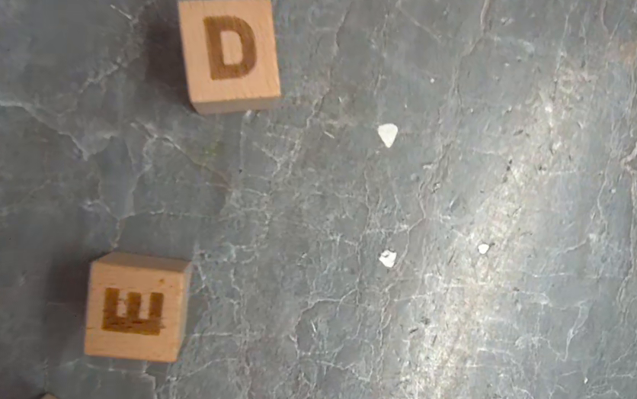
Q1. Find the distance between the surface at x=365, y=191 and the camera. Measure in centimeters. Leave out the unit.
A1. 21.3

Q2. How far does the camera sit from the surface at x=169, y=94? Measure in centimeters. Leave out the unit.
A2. 20.3

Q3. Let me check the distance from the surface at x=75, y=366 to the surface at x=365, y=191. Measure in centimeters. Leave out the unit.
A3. 13.0

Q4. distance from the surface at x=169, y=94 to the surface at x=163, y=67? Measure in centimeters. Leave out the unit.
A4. 0.9

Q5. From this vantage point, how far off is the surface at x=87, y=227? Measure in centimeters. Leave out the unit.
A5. 19.9

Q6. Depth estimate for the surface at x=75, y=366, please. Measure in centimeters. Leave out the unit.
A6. 19.9

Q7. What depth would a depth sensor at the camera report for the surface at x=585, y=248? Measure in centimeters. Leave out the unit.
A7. 22.8

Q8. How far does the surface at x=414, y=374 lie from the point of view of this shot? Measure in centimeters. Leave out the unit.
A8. 21.7

